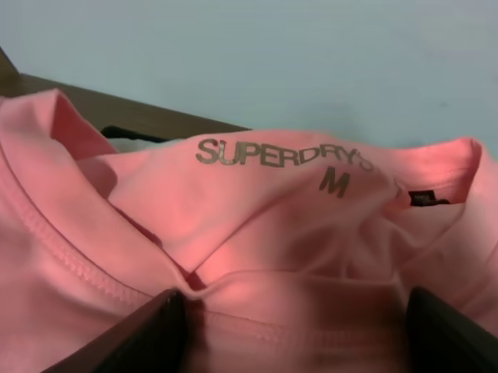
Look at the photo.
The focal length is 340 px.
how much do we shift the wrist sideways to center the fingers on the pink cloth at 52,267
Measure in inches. 2.8 inches to the left.
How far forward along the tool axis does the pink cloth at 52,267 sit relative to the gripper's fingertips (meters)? 0.010 meters.
